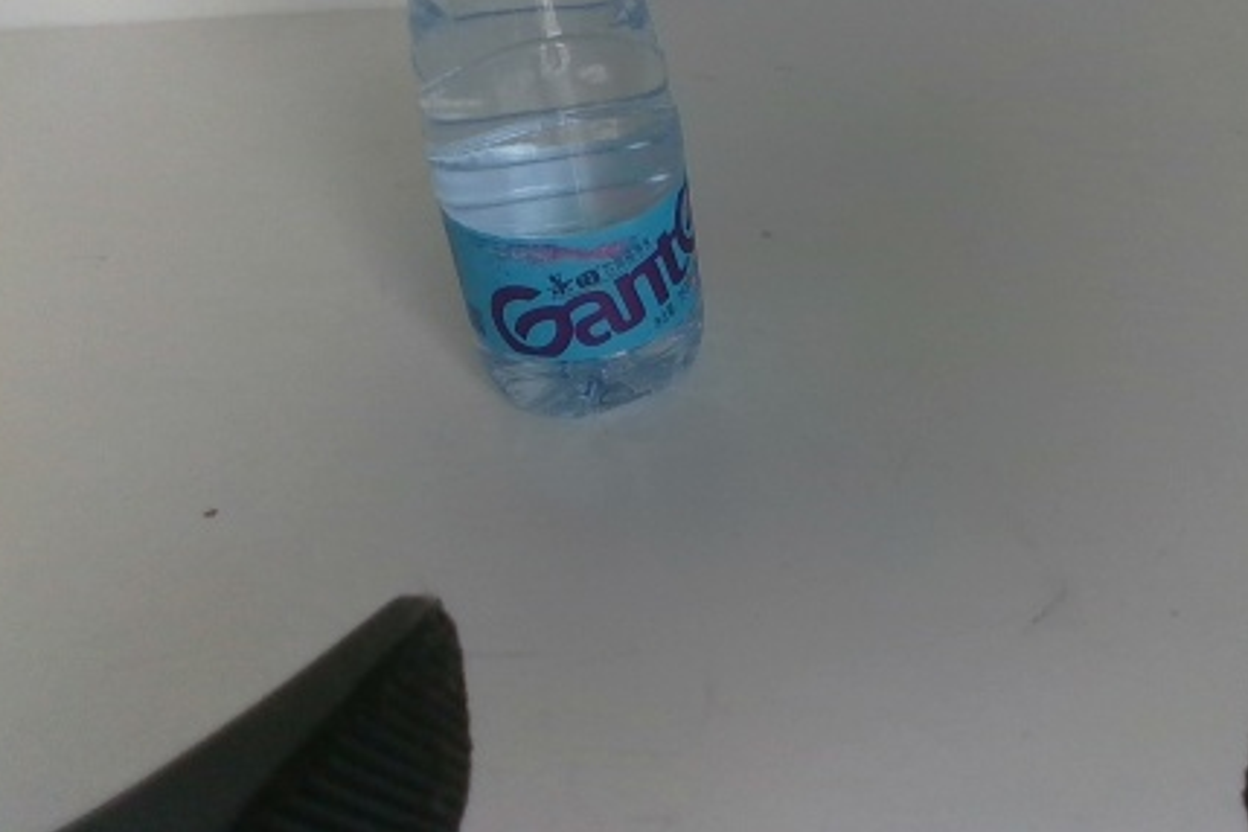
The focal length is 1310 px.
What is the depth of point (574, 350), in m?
0.337
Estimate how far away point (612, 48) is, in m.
0.321
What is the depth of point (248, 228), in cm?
46.8
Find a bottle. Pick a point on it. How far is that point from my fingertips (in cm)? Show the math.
Where the fingertips would meet: pixel (857, 695), depth ≈ 11.9 cm
Bottle: pixel (539, 59), depth ≈ 31.4 cm
Forward = object depth - fingertip depth = 31.4 - 11.9 = 19.5 cm
Right of the fingertips ≈ -6.4 cm
Down from the fingertips ≈ -9.9 cm
Distance = sqrt(forward^2 + right^2 + down^2) = sqrt(19.5^2 + (-6.4)^2 + (-9.9)^2) = 22.8 cm
